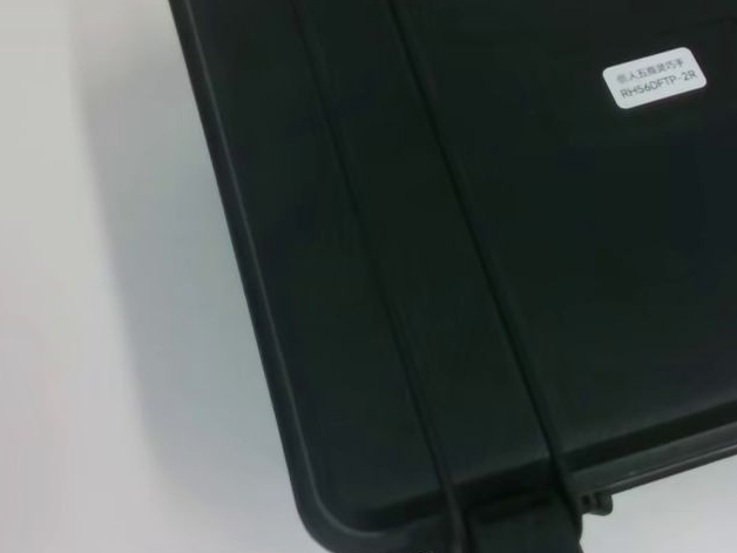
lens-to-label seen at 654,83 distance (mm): 214
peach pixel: not found
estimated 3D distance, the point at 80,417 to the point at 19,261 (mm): 74
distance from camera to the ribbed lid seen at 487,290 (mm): 196
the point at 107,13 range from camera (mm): 369
